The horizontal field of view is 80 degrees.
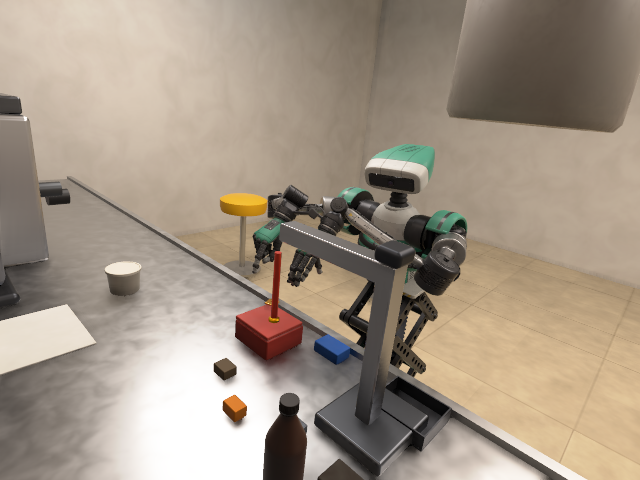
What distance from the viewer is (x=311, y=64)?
5.097 metres

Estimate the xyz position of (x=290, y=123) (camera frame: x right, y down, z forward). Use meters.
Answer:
(-0.395, -1.561, 5.129)

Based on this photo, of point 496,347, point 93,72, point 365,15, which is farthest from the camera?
point 365,15

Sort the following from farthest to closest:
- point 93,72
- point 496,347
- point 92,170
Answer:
point 92,170
point 93,72
point 496,347

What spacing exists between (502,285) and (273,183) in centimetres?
307.9

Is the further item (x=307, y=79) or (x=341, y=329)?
(x=307, y=79)

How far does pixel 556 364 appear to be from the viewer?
2.686 m

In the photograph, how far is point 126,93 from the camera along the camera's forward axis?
3594mm

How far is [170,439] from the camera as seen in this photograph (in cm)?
78.6

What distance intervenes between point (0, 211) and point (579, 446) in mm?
2825

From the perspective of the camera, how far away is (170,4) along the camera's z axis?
143.57 inches

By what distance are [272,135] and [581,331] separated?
12.899ft

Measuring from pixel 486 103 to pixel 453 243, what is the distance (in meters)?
0.563

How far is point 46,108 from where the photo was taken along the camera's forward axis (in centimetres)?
319.3

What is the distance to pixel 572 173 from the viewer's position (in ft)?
14.603

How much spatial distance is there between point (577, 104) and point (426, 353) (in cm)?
187.7

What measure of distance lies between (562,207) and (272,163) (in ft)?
11.905

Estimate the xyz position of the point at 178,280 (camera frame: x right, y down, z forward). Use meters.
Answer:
(-0.542, 0.155, 1.465)

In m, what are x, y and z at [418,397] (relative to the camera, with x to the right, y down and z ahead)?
(0.245, 0.392, 0.951)

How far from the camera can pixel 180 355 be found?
104.3 centimetres

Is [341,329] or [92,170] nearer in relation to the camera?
[341,329]

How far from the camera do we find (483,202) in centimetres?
520.9

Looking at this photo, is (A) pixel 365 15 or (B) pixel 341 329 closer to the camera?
(B) pixel 341 329
